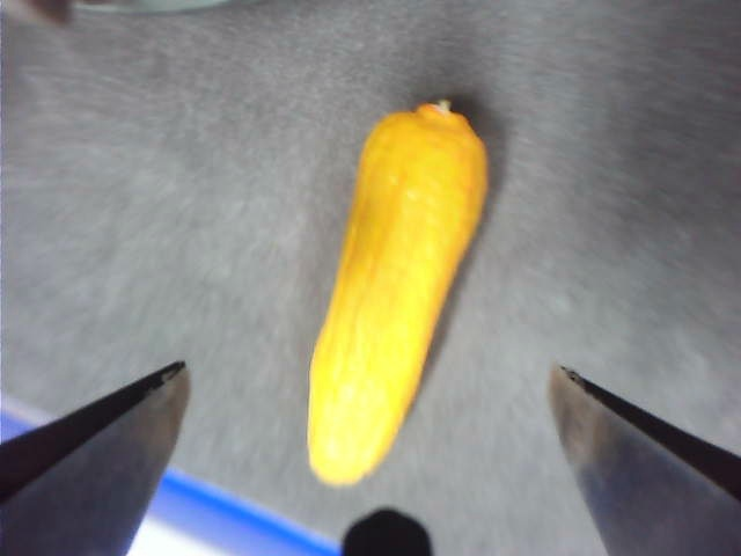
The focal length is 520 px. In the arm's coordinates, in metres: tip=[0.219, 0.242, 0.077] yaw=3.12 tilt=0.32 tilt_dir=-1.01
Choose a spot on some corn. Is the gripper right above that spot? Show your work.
Corn: pixel (394, 291)
Spot straight below the gripper: (398, 344)
Error right in the image ≈ -0.001 m
Error up in the image ≈ 0.018 m
Image right, in the arm's axes = (cos(yaw), sin(yaw)) = (cos(3.12), sin(3.12)) = (-1.000, 0.022)
Image up, in the arm's axes = (-sin(yaw), cos(yaw)) = (-0.022, -1.000)
Move = error right · image right + error up · image up = -0.001 · (-1.000, 0.022) + 0.018 · (-0.022, -1.000) = (0.001, -0.018) m
Target = tip + move = (0.219, 0.242) + (0.001, -0.018) = (0.220, 0.224) m
Length of the move = √(0.001² + (-0.018)²) = 0.018 m
Lined up (within 0.02 m)? 0.018 < 0.02, so yes
